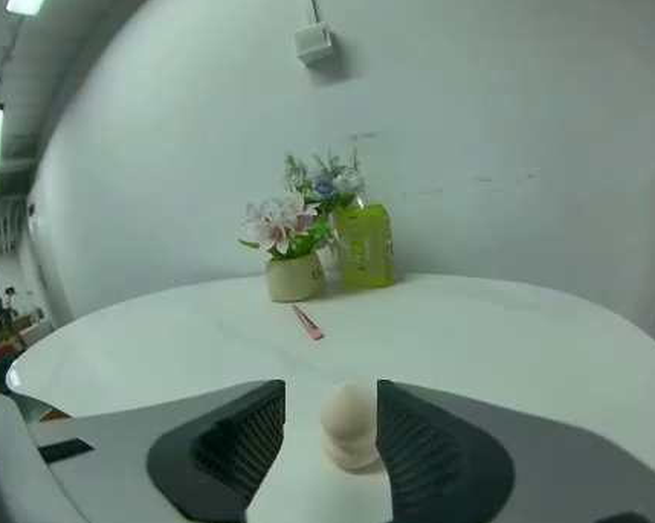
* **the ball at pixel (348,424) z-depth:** 4.2 inches
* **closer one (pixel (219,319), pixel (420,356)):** pixel (420,356)
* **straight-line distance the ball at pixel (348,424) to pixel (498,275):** 21.2 inches
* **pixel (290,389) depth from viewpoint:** 7.9 inches
